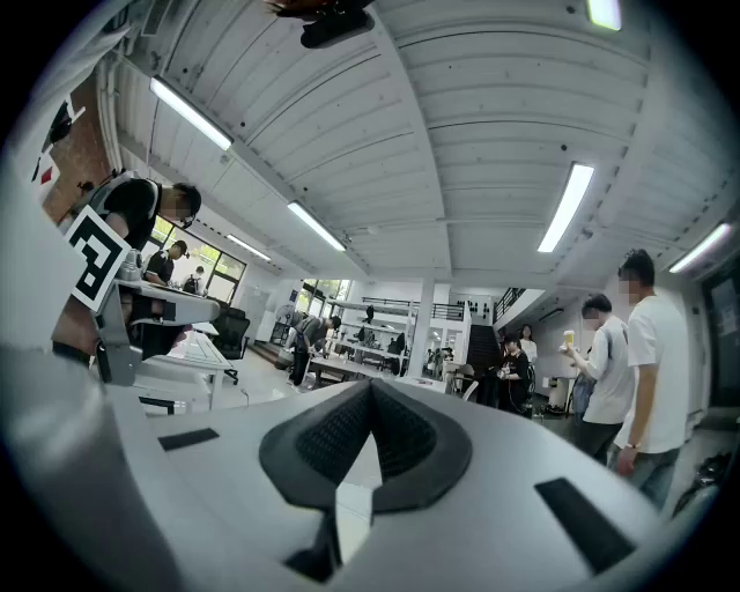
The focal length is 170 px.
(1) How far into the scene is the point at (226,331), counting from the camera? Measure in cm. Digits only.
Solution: 219.4
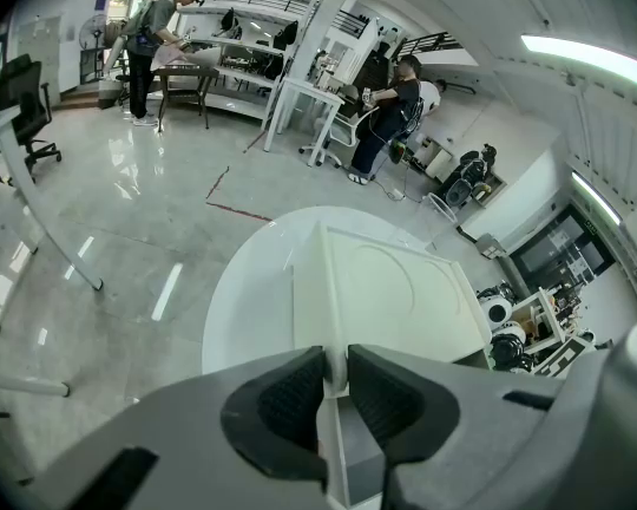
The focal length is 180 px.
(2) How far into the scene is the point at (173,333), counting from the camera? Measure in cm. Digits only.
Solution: 62.8
